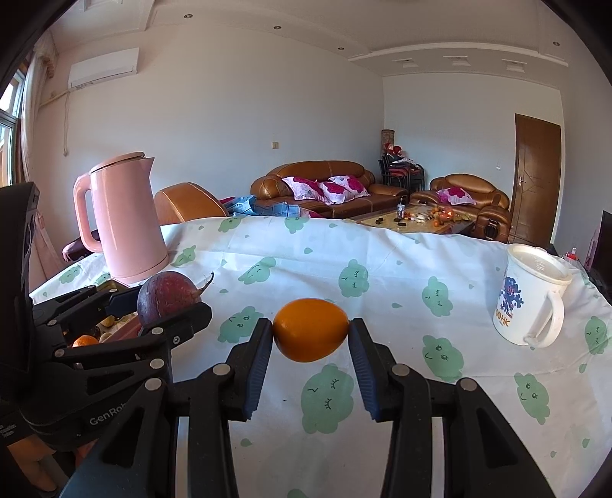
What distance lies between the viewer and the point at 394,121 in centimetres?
372.2

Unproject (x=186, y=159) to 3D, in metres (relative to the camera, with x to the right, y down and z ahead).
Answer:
(-1.299, -1.099, 2.067)

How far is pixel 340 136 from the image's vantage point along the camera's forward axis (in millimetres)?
3313

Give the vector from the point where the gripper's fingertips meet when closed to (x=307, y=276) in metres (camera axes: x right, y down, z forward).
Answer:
(-0.003, -0.018, 0.210)

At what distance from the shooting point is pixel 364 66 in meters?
3.091

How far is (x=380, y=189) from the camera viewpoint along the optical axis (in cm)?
322.1

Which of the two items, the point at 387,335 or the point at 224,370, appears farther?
the point at 387,335

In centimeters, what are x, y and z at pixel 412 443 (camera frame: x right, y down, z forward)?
(2.7, 4.7, 4.4)

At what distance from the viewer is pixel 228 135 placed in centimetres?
227.3

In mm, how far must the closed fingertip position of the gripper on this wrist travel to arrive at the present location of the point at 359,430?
93

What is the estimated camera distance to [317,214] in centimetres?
169.1

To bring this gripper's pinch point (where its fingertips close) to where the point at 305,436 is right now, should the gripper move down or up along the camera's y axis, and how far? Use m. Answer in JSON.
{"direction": "down", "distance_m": 0.088}

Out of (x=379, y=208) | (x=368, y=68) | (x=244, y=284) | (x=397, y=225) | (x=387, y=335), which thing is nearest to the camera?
(x=387, y=335)

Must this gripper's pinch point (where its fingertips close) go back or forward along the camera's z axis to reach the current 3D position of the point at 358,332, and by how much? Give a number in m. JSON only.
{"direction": "back", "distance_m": 0.025}

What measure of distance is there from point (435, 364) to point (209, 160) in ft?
8.808

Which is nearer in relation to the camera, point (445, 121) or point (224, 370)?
point (224, 370)

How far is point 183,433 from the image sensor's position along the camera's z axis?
0.126 m

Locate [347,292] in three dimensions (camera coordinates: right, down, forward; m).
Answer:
(0.050, 0.038, 0.306)

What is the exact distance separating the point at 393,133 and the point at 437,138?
927 millimetres

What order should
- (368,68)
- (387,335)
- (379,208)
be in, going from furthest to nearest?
(368,68) > (379,208) > (387,335)

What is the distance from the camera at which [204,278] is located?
350 millimetres

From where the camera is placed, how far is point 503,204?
7.957 ft

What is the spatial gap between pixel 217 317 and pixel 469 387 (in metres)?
0.265

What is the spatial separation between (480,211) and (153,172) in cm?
386.6

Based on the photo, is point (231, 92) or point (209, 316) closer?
point (209, 316)

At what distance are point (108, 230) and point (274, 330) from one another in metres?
0.404

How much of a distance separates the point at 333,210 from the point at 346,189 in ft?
2.026
